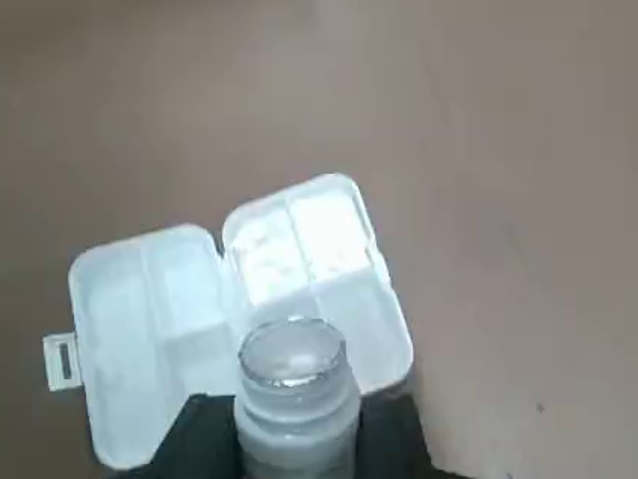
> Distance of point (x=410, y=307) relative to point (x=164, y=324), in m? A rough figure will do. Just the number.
0.12
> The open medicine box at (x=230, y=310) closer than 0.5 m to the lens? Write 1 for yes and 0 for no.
1
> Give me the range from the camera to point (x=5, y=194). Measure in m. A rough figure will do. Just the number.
0.34
